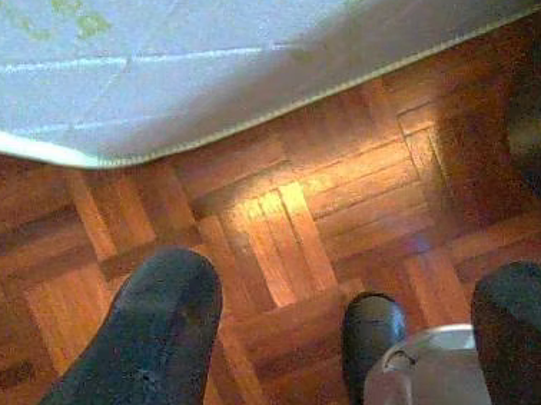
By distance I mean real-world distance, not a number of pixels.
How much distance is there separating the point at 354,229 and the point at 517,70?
0.768 ft

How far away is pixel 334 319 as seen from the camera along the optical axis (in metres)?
0.63

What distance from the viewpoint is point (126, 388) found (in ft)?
0.21

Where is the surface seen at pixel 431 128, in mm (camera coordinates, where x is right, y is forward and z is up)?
(171, 617, 79)

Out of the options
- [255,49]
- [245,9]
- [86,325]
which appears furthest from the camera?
[86,325]

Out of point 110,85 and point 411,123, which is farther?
point 411,123

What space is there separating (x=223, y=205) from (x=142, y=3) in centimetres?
38.6

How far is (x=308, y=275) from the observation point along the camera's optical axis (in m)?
0.64

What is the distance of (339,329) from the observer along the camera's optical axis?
0.63 metres

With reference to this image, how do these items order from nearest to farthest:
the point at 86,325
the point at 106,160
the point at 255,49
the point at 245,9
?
the point at 245,9 → the point at 255,49 → the point at 106,160 → the point at 86,325

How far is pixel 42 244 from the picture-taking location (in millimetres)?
678

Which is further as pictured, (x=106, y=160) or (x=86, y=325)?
(x=86, y=325)

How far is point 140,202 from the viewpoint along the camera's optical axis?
661 mm

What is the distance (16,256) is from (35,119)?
0.36 m

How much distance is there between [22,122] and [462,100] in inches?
16.98

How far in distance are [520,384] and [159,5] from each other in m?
0.25

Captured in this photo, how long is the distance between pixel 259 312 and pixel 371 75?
0.28 metres

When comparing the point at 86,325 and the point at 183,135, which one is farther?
the point at 86,325

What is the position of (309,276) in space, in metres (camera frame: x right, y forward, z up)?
(0.043, 0.638, -0.083)

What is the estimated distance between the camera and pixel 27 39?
271 millimetres

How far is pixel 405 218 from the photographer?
622 millimetres

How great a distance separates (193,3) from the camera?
11.57 inches

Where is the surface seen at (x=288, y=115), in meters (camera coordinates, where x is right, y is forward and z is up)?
(0.019, 0.636, 0.093)
